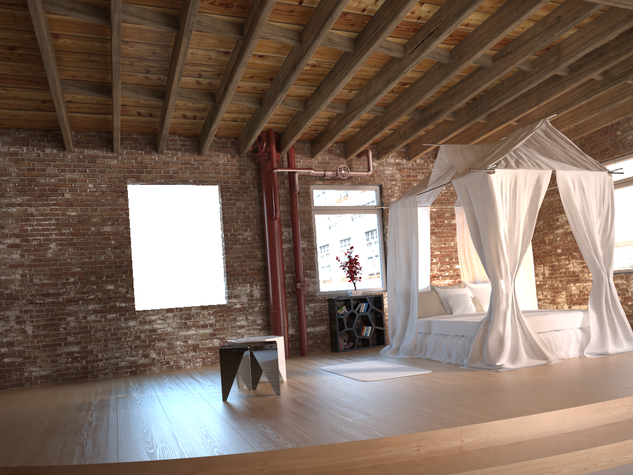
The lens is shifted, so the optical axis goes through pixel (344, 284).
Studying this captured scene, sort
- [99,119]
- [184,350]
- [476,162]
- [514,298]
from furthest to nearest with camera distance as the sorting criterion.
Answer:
[184,350], [99,119], [476,162], [514,298]

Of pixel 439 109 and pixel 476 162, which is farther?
pixel 439 109

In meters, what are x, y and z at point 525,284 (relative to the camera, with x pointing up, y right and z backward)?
(0.00, 2.63, -7.90)

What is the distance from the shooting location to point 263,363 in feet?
16.5

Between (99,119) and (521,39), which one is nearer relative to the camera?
(521,39)

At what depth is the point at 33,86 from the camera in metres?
6.04

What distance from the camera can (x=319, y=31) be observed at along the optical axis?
16.3 feet

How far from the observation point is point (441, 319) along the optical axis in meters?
6.93

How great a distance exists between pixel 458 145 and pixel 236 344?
12.0ft

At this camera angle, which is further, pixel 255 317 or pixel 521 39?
pixel 255 317

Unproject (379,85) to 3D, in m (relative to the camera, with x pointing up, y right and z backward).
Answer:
(2.36, 0.42, -6.45)

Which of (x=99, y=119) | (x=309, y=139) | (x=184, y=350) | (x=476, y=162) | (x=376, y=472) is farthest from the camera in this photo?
(x=309, y=139)

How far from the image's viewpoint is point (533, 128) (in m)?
6.03

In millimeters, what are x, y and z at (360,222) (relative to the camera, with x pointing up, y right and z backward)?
(1039, 269, -9093)

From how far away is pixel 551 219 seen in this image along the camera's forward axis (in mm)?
9656

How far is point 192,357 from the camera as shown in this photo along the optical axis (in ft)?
25.8

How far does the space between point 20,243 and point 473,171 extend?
228 inches

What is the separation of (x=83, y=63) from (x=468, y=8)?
12.7ft

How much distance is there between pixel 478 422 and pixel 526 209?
3140 mm

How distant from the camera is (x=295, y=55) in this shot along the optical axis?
18.4 ft

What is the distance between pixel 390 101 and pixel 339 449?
5.40m

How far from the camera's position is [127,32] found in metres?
5.14

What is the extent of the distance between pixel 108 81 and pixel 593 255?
5817 millimetres
